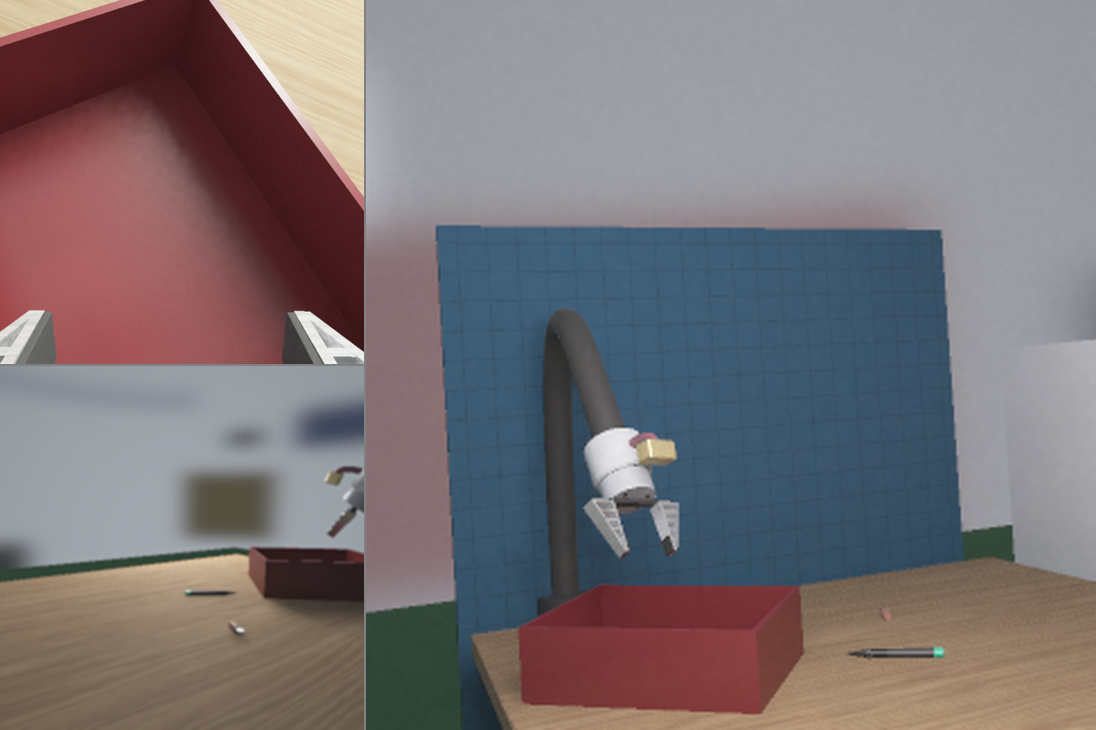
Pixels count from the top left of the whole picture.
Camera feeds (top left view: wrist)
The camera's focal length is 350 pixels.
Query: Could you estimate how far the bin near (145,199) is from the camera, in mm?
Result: That's 245 mm.
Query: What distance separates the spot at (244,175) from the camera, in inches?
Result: Approximately 10.5 in.
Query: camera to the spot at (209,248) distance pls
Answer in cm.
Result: The camera is 24.2 cm from the spot at (209,248).
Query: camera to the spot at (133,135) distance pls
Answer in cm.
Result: Maybe 26.0 cm.
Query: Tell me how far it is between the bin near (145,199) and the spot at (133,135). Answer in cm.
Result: I get 5.0 cm.
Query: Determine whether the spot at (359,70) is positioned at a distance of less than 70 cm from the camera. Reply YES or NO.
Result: YES
